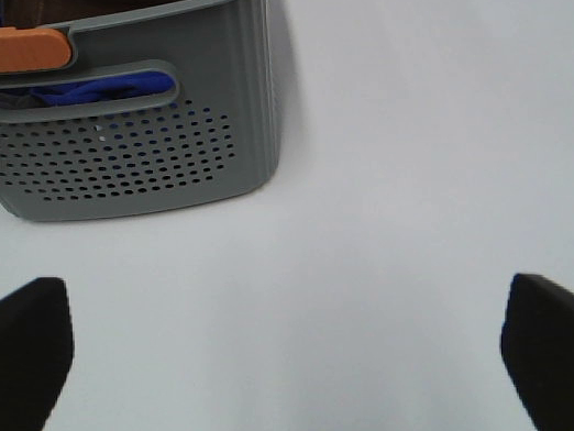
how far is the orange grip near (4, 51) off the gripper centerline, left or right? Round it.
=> Roughly 0.15 m to the left.
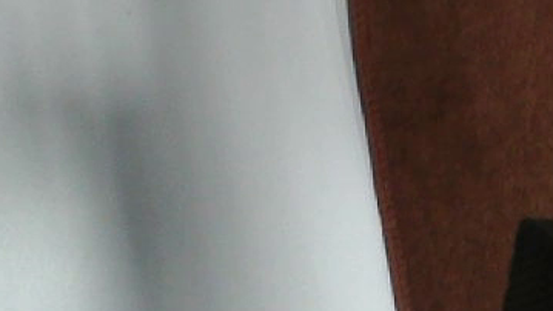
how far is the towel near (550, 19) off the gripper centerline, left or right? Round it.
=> Roughly 0.10 m to the right.
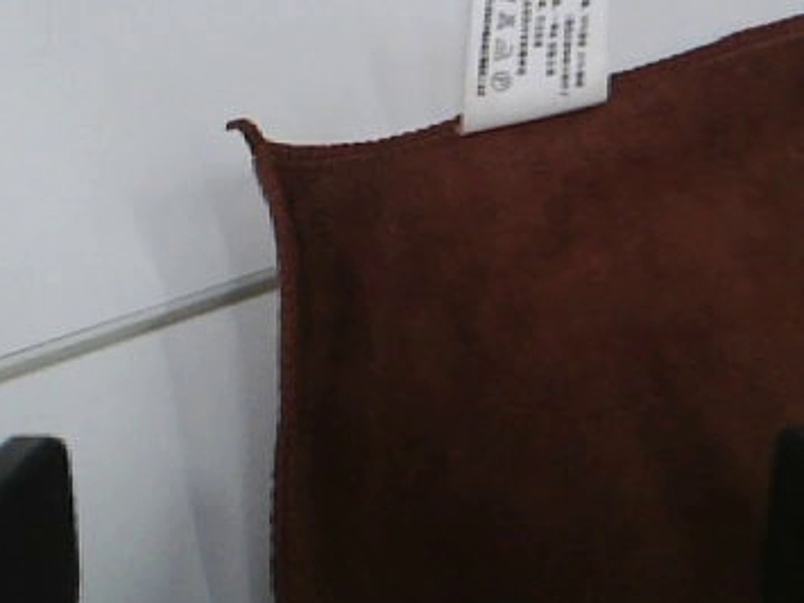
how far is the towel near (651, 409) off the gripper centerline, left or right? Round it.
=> Roughly 0.04 m to the right.
